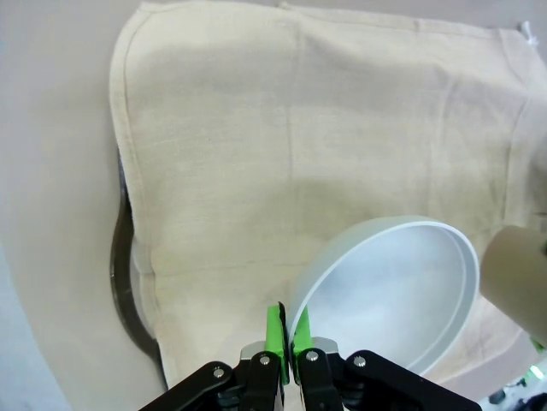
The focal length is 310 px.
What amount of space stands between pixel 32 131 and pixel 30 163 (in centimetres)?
2.1

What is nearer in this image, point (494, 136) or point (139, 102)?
point (139, 102)

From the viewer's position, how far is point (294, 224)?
0.211 metres

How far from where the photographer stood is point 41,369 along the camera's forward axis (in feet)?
0.632

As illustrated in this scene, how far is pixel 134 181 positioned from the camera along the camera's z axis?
18.0cm

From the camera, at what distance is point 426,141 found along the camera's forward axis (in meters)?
0.225

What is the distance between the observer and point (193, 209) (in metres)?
0.193

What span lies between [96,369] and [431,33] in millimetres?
395

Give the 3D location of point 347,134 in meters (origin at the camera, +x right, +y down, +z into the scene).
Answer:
(0.055, -0.053, 0.206)

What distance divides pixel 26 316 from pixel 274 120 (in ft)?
0.783

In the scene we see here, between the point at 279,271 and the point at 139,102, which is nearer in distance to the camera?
the point at 139,102

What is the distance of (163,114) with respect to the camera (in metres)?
0.171

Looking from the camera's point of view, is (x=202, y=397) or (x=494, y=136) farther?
(x=494, y=136)

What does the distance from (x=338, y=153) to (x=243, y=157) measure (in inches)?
2.60

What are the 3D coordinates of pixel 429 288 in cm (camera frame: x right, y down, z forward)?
(9.9, 4.7, 16.9)

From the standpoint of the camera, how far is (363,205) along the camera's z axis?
0.724 feet

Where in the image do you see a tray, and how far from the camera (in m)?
(122, 283), 0.195 m

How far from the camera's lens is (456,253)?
0.159 meters
